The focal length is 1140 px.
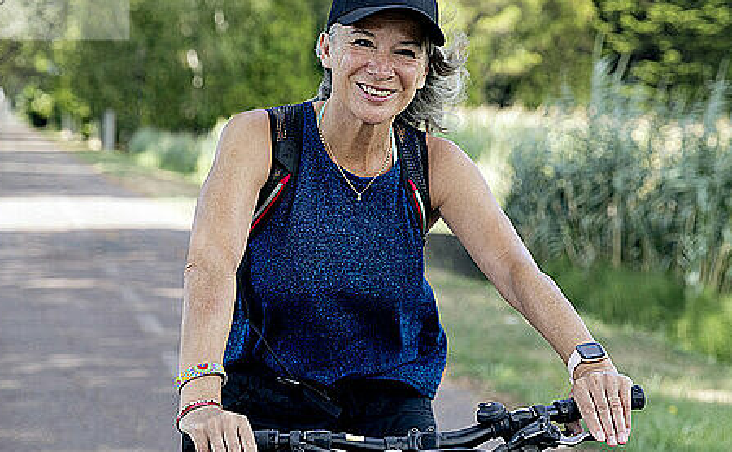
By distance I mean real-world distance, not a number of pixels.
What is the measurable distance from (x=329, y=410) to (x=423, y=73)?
0.78m

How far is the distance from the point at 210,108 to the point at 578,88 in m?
18.3

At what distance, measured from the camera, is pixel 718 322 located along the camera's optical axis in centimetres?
937

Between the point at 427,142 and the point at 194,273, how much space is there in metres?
0.65

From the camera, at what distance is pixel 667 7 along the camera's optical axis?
50.2 meters

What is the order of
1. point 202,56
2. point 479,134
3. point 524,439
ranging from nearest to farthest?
point 524,439 → point 479,134 → point 202,56

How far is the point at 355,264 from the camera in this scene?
8.12 feet

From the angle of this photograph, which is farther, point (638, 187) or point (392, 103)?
point (638, 187)

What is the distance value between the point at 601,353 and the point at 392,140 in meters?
0.69

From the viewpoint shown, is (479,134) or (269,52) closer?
(479,134)

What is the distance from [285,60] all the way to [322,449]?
38570 millimetres

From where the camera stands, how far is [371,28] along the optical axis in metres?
2.35

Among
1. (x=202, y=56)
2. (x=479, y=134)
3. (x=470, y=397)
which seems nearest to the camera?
(x=470, y=397)

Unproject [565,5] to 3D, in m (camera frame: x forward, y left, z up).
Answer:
(49.64, -8.68, 9.61)

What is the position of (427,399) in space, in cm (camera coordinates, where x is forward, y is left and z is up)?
(264, -14, -40)

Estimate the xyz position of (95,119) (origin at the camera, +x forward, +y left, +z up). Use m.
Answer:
(51.84, 12.29, 4.84)

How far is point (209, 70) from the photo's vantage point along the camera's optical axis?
37450 mm

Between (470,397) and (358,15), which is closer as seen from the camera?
(358,15)

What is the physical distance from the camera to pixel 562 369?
814 centimetres

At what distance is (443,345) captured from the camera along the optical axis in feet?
8.88

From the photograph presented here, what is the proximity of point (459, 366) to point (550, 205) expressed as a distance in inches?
166

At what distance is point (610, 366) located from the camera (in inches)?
90.0

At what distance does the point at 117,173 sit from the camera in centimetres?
3116
